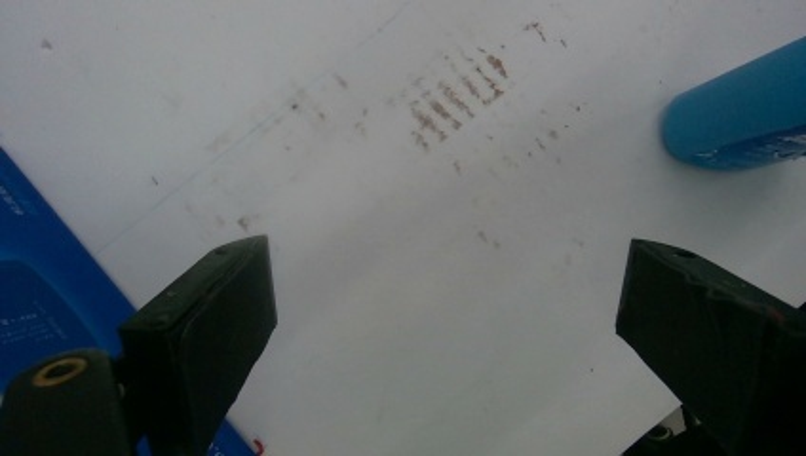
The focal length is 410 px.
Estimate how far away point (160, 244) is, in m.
0.243
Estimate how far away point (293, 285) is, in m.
0.246
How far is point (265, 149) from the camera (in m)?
0.246
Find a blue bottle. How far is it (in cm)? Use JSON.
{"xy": [734, 122], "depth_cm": 20.3}
